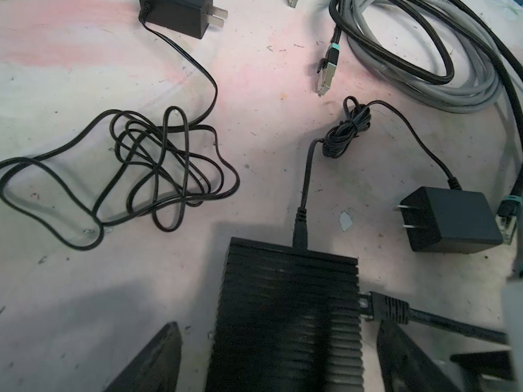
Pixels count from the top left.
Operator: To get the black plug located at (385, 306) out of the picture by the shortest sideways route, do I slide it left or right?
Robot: right
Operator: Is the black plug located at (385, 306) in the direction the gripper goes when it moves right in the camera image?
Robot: yes
